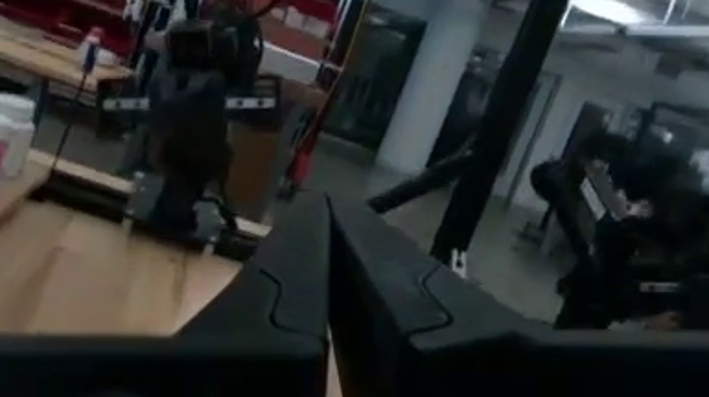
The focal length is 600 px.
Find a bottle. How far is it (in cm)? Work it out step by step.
Position in the image: (17, 107)
Edge pixels: (14, 96), (14, 177)
Size in the image = 177 - 96 = 81 px
Actual size ≈ 8.9 cm
Distance from the camera = focal length * actual size / size in the image = 600 * 8.9 / 81 = 65.9 cm
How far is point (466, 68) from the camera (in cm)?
467.8
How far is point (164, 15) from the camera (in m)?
2.594
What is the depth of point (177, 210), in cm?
75.9
